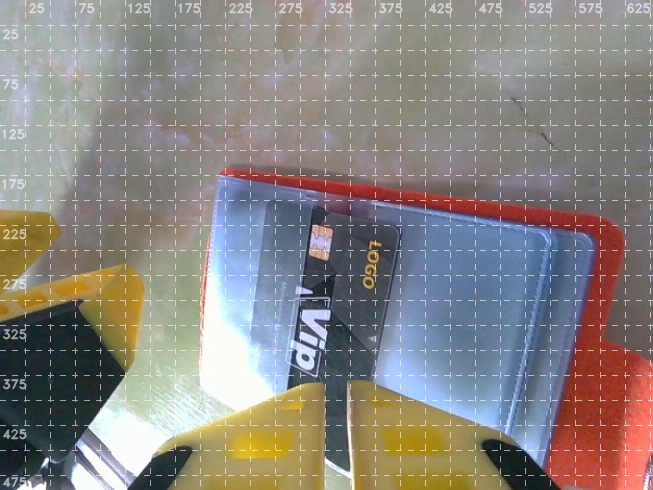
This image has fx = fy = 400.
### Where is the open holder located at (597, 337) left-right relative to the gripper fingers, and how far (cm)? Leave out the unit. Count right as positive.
+6.9

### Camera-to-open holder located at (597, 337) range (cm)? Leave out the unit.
10.4

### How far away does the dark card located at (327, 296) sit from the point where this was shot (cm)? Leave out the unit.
13.9

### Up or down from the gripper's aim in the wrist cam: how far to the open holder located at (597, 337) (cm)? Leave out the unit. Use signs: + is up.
+0.6

